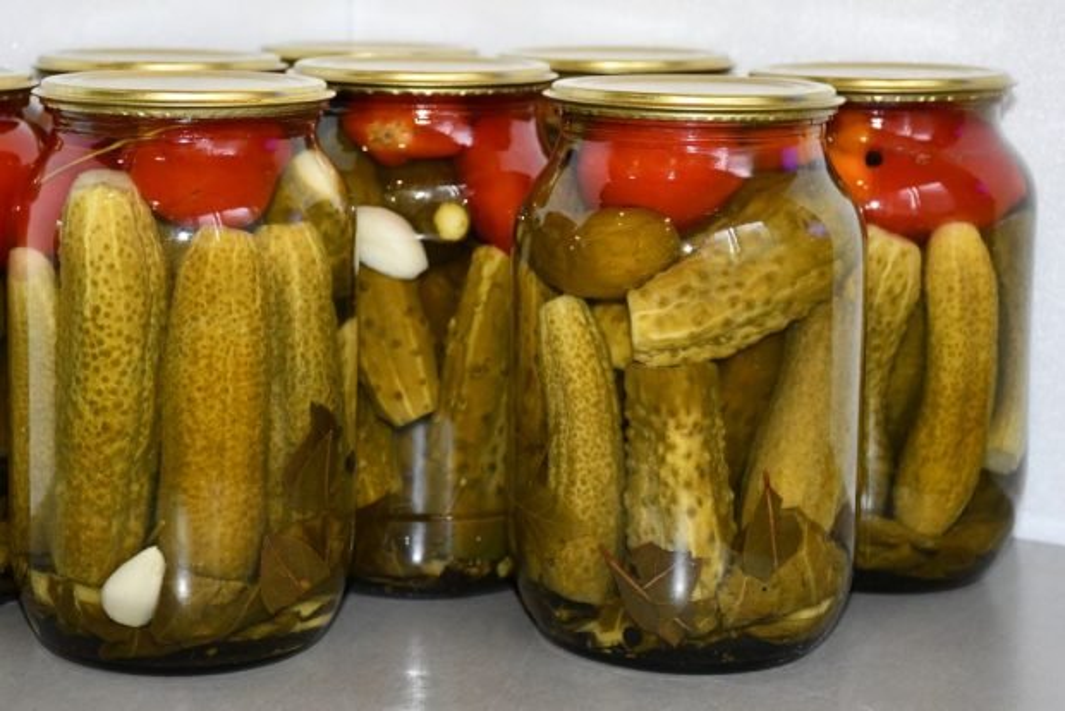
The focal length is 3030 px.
Operator: Estimate the camera's range to the glass jar at x=182, y=371. Round it.
Robot: 89cm
Operator: the garlic clove at x=134, y=588 further than 200cm from cam
Answer yes or no.
Robot: No
Operator: Estimate depth: the pickled cucumber at x=105, y=376. Round it.
Robot: 89cm
